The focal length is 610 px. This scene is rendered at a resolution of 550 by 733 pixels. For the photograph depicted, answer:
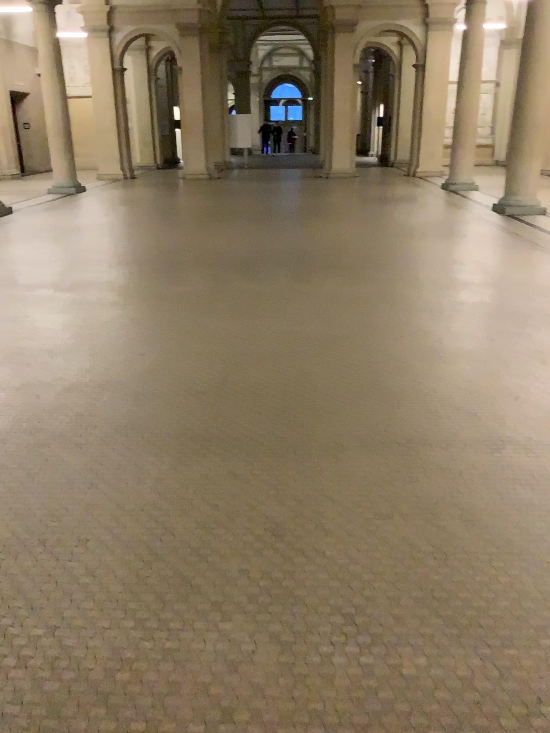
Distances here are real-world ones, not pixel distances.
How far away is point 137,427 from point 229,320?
182 cm

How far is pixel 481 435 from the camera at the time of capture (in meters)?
3.11

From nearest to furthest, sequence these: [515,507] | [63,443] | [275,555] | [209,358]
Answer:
[275,555]
[515,507]
[63,443]
[209,358]

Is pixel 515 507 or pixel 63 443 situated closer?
pixel 515 507

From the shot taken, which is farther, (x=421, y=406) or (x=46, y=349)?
(x=46, y=349)

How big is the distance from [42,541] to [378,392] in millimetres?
2042

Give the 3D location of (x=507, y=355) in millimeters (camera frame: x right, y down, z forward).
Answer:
(1603, -23, 4176)

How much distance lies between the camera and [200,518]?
2.45 meters

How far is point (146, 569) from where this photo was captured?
2.16 m

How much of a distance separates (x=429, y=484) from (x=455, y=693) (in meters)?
1.07

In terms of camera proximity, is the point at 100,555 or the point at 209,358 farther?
the point at 209,358

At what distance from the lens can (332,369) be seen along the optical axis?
3.94m

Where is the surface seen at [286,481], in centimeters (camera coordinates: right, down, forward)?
(6, 55, 272)

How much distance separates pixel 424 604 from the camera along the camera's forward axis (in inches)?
79.0

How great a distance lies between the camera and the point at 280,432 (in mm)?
3158

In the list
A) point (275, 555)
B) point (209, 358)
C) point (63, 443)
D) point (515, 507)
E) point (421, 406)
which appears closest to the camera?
point (275, 555)

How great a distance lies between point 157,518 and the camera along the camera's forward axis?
245 cm

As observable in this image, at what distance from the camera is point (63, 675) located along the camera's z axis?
5.75 ft

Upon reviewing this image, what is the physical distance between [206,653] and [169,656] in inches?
4.4

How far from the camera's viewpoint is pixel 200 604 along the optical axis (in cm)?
201

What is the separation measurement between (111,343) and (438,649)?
3.24 meters

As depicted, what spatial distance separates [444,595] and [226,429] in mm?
1481

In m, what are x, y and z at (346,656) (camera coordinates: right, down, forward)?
(0.22, 0.89, 1.81)
